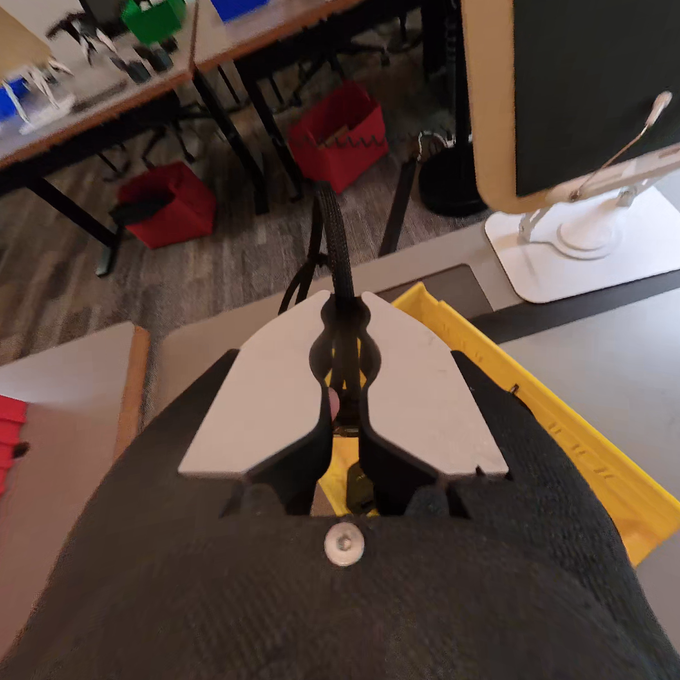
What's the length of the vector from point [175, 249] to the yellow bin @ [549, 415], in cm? About 203.4 cm, straight-line.
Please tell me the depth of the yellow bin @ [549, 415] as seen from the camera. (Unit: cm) Maybe 30.2 cm.
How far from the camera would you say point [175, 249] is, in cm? About 188.3 cm from the camera.
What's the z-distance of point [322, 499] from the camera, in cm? I'd say 40.5 cm.
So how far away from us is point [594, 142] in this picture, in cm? 27.5 cm, roughly.
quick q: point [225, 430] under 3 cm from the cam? no
